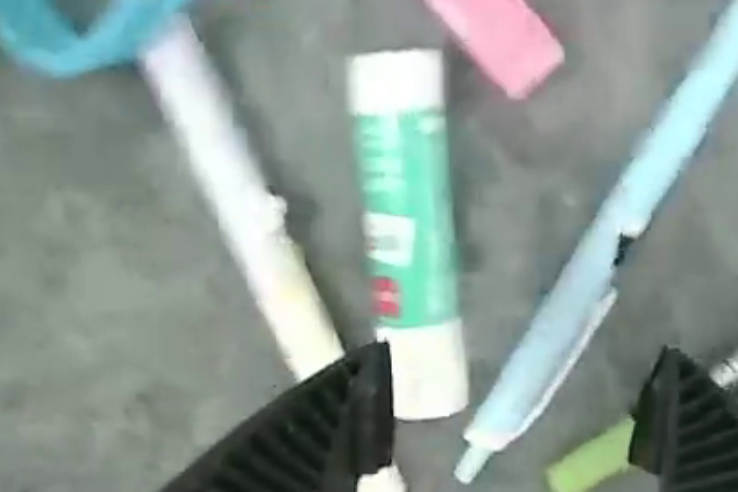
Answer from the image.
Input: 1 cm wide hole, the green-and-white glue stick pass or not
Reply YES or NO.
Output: NO
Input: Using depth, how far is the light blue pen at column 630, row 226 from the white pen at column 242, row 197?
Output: 9.2 cm
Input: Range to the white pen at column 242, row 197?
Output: 18.7 cm
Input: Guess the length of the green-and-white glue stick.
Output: 8.4 cm
